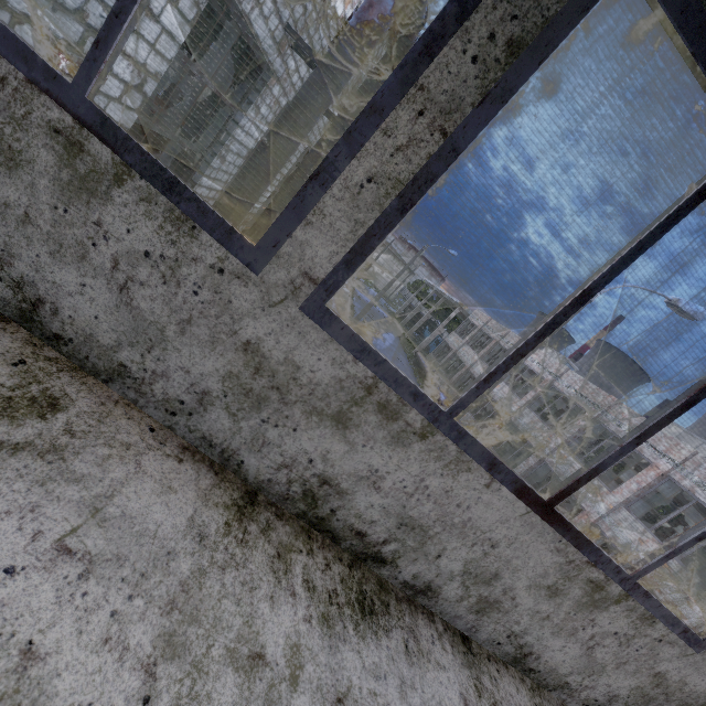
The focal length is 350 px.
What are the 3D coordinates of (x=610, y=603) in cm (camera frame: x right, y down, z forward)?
(139, 136, 191)

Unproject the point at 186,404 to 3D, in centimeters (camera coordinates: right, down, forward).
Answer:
(-71, 22, 151)

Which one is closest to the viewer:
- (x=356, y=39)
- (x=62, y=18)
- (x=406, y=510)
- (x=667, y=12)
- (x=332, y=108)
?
(x=667, y=12)

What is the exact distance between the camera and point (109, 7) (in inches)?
137

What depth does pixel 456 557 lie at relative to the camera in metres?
1.80

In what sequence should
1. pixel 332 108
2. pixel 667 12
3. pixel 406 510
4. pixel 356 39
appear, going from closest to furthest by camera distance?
1. pixel 667 12
2. pixel 406 510
3. pixel 356 39
4. pixel 332 108

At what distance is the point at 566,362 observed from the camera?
2994cm

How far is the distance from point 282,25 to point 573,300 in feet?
24.9

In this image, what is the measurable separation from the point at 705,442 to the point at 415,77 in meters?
25.3

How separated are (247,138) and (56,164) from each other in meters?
8.39

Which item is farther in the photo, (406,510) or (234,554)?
(406,510)

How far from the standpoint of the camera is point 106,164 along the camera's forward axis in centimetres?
121

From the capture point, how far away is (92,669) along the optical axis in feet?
2.79

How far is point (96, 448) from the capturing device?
1.26 metres

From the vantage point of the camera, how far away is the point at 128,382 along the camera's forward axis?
148 centimetres

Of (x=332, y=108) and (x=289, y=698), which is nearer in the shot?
(x=289, y=698)

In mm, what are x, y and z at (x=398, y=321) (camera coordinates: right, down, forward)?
(7417, -5093, 57188)

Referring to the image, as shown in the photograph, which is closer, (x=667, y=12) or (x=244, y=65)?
(x=667, y=12)

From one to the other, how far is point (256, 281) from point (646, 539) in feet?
61.1

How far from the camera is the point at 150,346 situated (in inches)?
56.2

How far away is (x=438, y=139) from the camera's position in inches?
46.6

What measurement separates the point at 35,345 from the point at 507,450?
36516 millimetres

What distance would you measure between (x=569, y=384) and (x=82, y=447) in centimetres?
2527
